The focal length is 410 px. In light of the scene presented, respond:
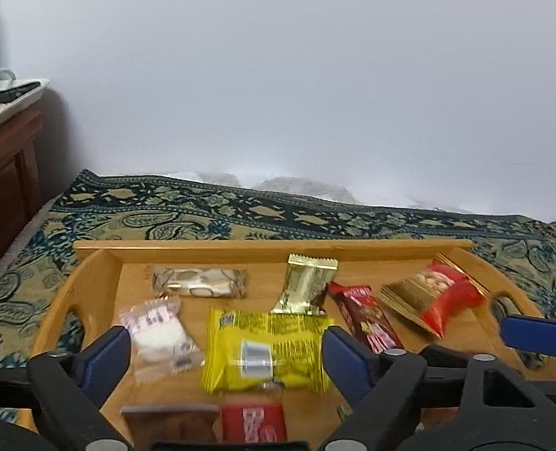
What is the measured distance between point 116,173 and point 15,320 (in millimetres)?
297

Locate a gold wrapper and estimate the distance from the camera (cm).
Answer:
(305, 286), 30.3 cm

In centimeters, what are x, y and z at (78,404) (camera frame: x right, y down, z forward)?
(-3.8, 3.6, 6.8)

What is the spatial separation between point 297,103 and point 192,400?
0.383 metres

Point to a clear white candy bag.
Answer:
(160, 331)

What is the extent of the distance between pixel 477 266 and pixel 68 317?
0.340m

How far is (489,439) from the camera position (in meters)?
0.058

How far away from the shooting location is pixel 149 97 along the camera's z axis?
0.477 m

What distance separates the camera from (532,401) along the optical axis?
6.9cm

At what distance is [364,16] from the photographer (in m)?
0.443

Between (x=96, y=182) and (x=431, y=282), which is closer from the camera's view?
(x=431, y=282)

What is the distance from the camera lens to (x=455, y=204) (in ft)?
1.915

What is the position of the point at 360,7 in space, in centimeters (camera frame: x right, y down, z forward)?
(10.6, -26.2, 43.6)

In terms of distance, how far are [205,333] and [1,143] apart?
26.8 cm

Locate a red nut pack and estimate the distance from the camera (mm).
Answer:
[433, 296], 281 mm

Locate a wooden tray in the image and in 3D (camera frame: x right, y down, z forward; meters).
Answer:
(99,272), at (-0.136, 0.036, 0.290)

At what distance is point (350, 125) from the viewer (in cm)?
51.5

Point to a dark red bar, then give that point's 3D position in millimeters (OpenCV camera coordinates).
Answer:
(364, 324), at (62, 68, 276)

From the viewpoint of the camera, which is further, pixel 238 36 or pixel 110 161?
pixel 110 161

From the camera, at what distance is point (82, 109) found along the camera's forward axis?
1.556ft

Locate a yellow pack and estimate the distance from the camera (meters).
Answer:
[265, 351], 0.237 meters

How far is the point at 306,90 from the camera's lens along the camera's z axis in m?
0.488

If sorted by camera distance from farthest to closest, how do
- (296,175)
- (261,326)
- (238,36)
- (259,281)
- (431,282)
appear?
(296,175)
(238,36)
(259,281)
(431,282)
(261,326)
